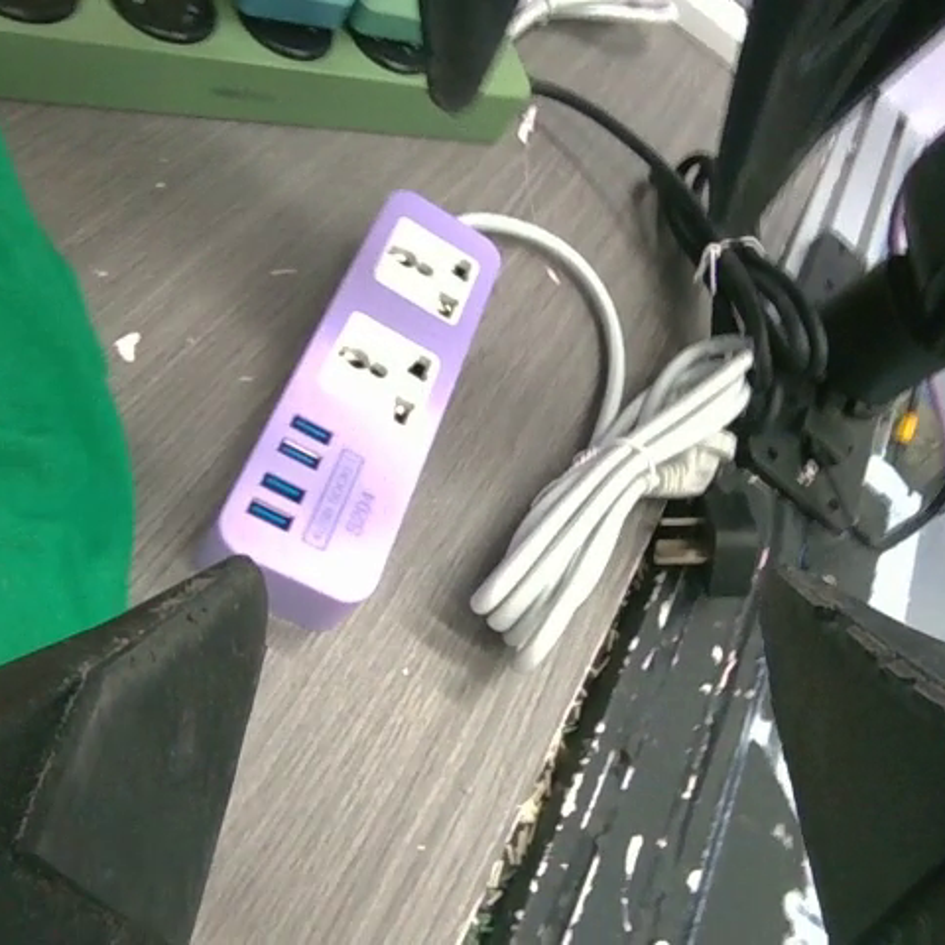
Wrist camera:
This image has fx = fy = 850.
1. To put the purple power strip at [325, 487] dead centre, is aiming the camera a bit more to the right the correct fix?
no
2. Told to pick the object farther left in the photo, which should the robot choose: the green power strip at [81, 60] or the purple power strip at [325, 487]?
the green power strip
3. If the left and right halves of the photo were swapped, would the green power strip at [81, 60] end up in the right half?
yes
